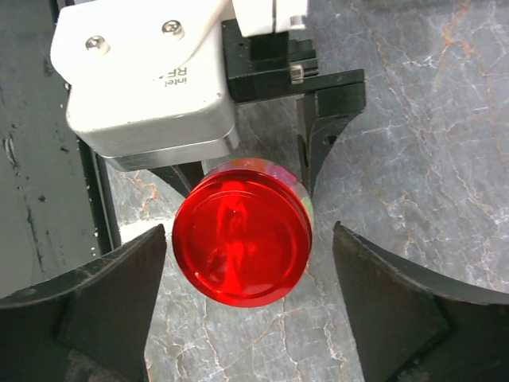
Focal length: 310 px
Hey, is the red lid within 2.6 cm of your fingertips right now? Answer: Yep.
